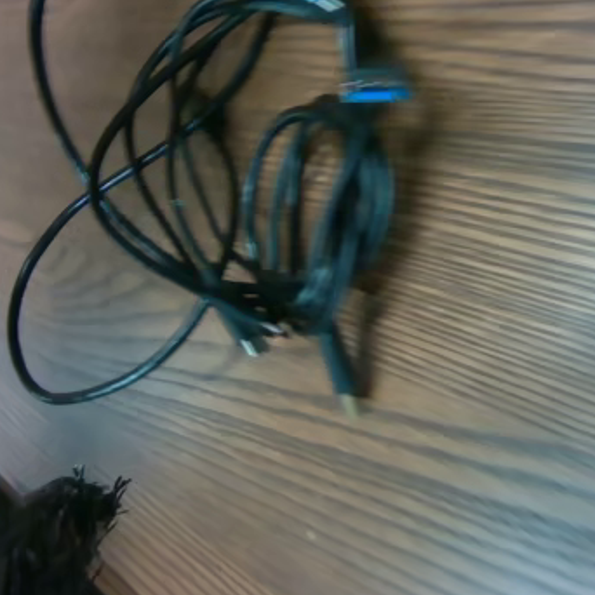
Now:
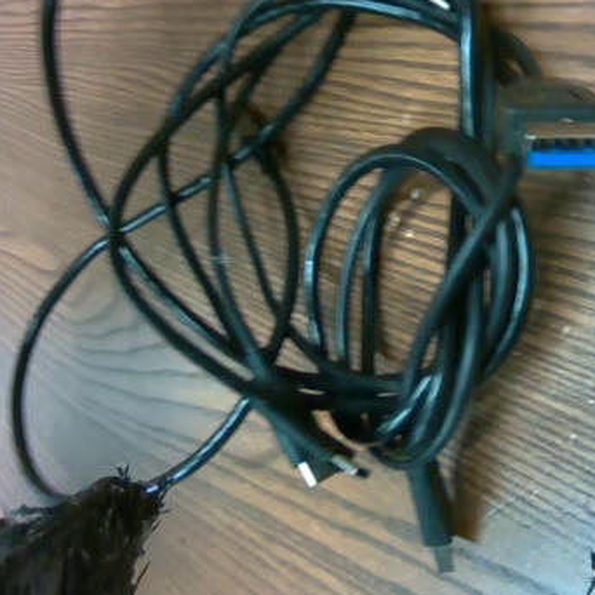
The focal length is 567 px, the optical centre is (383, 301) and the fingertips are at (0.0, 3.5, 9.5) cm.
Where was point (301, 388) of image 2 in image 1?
[243, 294]
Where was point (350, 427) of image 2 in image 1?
[277, 314]
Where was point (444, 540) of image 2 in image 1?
[350, 389]
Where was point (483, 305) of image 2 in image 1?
[355, 212]
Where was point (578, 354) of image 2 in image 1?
[434, 250]
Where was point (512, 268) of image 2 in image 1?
[373, 183]
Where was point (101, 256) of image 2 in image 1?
[82, 211]
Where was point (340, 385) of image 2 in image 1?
[270, 286]
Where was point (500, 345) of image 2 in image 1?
[368, 236]
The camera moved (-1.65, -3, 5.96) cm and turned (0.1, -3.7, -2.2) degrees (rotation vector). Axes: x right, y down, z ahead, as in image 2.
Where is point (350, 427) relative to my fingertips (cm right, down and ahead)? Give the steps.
Match in image 1: (277, 314)
Lens distortion: small
Corrected for the turn = (277, 314) rotated by (-0.1, 3.7, 2.2) degrees = (314, 312)
Parallax in y = 312 - 427 = -115 px
Pixels from centre = 312 - 301 = 11 px
Depth = (focal length * move down - pixels from centre * move ahead) / parallax = (567 * (-3) - 11 * 5.96) / (-115) = (-1701 - 65.56) / (-115) = -1766.56 / (-115) = 15.4 cm
Right of the camera = (x - centre x) * depth / focal length = (350 - 383) * 15.4 / 567 = -0.9 cm
Down from the camera = (y - centre y) * depth / focal length = (427 - 301) * 15.4 / 567 = 3.4 cm
Offset = (right, down, depth) - fingertips = (-0.9, 3.4, 15.4) - (0.0, 3.5, 9.5) = (-0.9, -0.1, 5.9) cm
Is that point where the fingertips would close? no
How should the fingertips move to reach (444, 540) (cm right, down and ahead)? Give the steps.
Match in image 1: (350, 389)
Lens distortion: small
Corrected for the turn = (350, 389) rotated by (-0.1, 3.7, 2.2) degrees = (383, 389)
Parallax in y = 389 - 540 = -151 px
Pixels from centre = 389 - 301 = 88 px
Depth = (focal length * move down - pixels from centre * move ahead) / parallax = (567 * (-3) - 88 * 5.96) / (-151) = (-1701 - 524.48) / (-151) = -2225.48 / (-151) = 14.7 cm
Right of the camera = (x - centre x) * depth / focal length = (444 - 383) * 14.7 / 567 = 1.6 cm
Down from the camera = (y - centre y) * depth / focal length = (540 - 301) * 14.7 / 567 = 6.2 cm
Offset = (right, down, depth) - fingertips = (1.6, 6.2, 14.7) - (0.0, 3.5, 9.5) = (1.6, 2.7, 5.2) cm
Is that point where the fingertips would close? no
